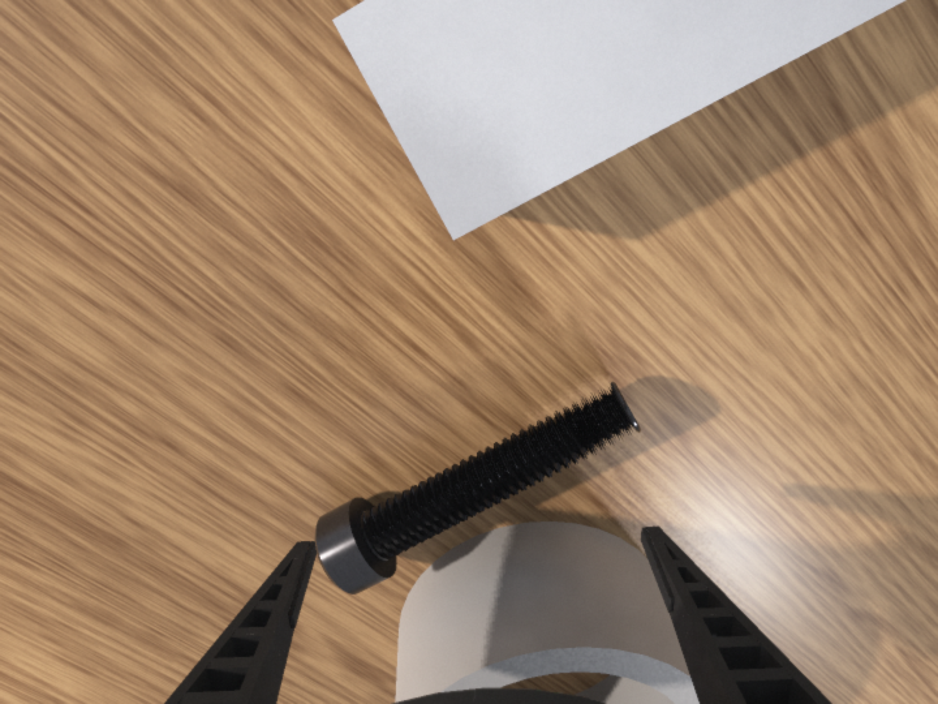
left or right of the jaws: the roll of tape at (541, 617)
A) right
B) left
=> A
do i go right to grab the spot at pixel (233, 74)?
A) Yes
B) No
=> B
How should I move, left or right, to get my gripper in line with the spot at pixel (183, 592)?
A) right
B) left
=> B
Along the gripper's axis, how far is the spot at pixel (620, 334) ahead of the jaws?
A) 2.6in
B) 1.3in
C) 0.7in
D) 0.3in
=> B
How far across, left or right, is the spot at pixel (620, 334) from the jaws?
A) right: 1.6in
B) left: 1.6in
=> A
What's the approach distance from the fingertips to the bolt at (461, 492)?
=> 0.6in.
